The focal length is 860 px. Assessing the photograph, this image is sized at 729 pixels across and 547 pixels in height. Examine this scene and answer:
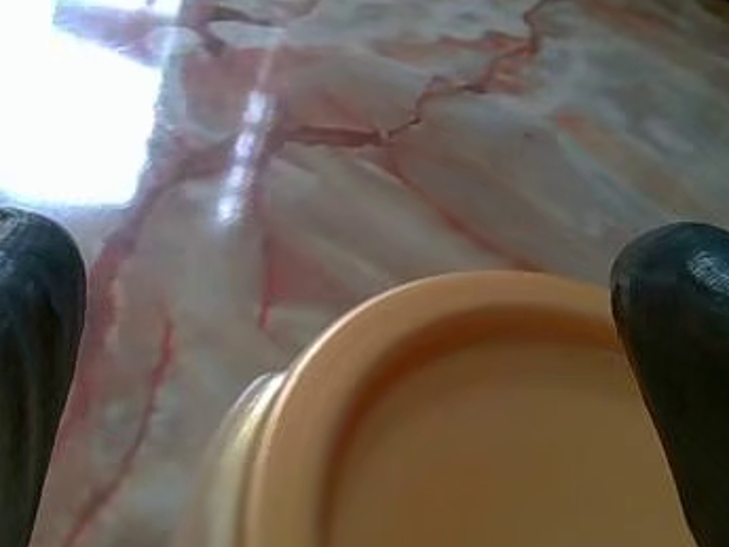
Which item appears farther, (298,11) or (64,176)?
(298,11)

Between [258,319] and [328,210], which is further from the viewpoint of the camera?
[328,210]

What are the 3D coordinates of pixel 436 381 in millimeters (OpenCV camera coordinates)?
(11, 16, 133)

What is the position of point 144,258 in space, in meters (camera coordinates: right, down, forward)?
(-0.053, -0.003, 0.202)

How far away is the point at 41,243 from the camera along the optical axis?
0.086 meters

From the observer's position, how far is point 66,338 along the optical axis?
90 millimetres

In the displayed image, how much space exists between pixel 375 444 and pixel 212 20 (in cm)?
23.3

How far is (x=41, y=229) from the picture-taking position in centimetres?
8.9

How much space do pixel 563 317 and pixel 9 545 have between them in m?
0.100

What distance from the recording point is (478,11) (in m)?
0.423

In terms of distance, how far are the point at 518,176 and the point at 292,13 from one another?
0.380 ft

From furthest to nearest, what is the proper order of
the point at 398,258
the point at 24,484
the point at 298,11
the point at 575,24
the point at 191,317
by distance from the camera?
1. the point at 575,24
2. the point at 298,11
3. the point at 398,258
4. the point at 191,317
5. the point at 24,484

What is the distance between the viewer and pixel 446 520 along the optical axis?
117 millimetres

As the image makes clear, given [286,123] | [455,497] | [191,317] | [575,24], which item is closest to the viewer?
[455,497]

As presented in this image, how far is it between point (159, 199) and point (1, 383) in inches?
6.09

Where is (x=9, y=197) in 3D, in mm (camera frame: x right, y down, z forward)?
(-87, -18, 201)

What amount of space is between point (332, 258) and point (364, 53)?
13.6 centimetres

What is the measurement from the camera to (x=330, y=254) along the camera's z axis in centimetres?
23.1

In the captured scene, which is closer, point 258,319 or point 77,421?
point 77,421

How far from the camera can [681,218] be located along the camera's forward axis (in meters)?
0.322

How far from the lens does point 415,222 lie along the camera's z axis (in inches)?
10.16

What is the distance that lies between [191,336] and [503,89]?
0.217m

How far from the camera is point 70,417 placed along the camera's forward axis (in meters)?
0.162
